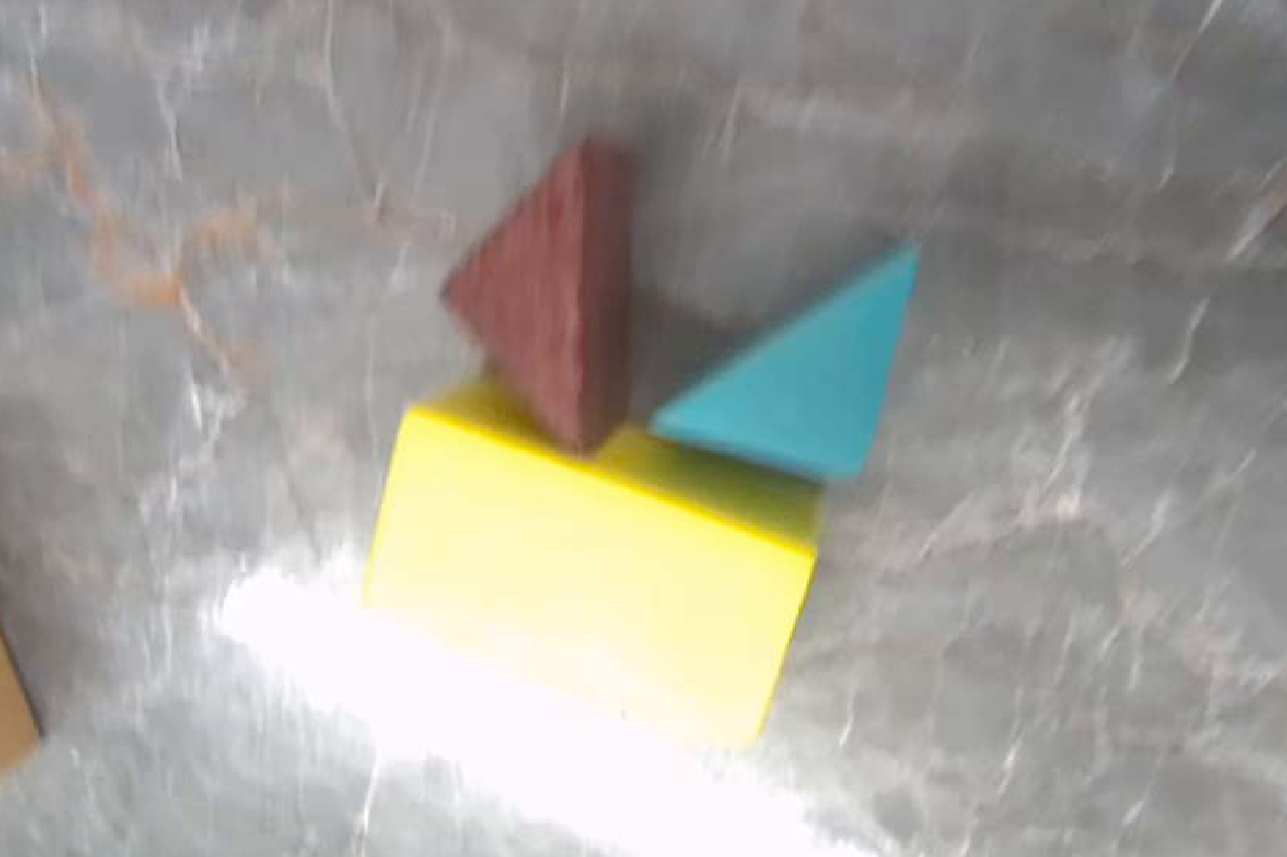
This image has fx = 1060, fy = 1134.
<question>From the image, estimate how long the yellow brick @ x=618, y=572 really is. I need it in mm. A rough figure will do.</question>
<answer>59</answer>
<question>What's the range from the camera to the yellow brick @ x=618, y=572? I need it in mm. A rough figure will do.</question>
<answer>146</answer>
